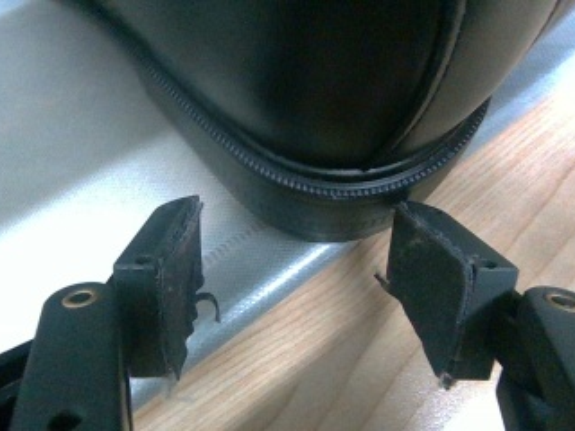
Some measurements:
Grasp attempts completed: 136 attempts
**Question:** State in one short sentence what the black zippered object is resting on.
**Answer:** The black zippered object is resting at least partly on a silver-grey material.

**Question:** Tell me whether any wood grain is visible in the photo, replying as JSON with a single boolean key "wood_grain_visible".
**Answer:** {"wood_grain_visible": true}

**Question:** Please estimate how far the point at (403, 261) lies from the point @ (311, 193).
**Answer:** 2.7 centimetres

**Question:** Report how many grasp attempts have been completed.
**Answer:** 136 attempts

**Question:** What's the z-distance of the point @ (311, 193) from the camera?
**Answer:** 8.8 centimetres

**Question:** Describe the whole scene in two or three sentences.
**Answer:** A black, leather-like object with a zipper around its lower part sits in front of two dark gripper fingers with worn, ragged pads. Beneath it are a shiny silver-grey material and a light wood-grain surface.

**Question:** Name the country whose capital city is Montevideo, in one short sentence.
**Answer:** Montevideo is the capital of Uruguay.

